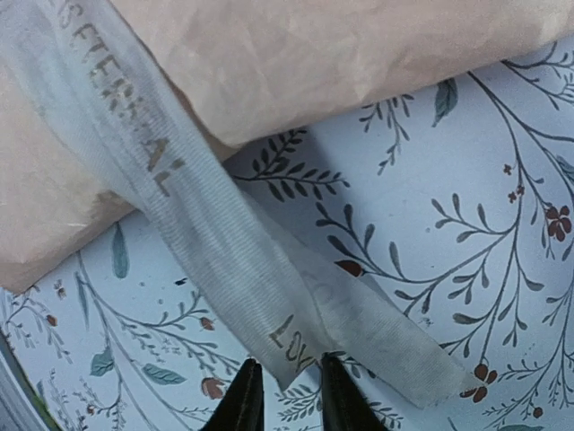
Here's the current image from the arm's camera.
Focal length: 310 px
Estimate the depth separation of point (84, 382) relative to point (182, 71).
~6.3 centimetres.
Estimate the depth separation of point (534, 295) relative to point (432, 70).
~2.0 centimetres.
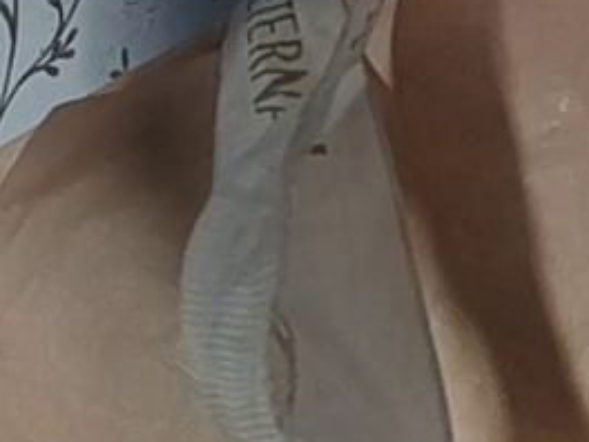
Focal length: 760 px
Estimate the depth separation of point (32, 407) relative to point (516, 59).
~4.1 centimetres.
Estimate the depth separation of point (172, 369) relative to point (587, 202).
~2.7 centimetres.
